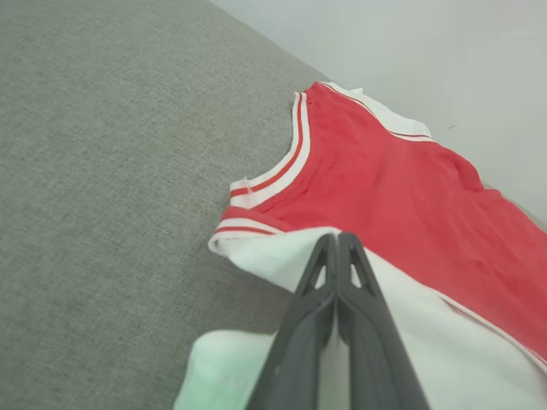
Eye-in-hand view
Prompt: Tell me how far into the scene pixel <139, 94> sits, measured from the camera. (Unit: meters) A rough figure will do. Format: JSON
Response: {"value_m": 0.24}

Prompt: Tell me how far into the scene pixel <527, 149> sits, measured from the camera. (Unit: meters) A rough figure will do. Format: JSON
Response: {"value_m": 0.59}

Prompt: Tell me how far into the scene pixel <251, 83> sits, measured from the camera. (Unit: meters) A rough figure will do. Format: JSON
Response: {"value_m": 0.32}

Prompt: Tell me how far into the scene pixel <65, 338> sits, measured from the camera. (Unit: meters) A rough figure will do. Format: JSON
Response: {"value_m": 0.15}

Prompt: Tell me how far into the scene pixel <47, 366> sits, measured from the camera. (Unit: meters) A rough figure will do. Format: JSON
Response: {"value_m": 0.14}

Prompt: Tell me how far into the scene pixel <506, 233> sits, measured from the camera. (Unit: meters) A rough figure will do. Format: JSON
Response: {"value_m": 0.35}

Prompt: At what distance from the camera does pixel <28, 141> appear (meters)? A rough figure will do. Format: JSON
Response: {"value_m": 0.19}

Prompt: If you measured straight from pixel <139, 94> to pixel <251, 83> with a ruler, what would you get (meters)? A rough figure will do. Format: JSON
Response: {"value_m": 0.10}

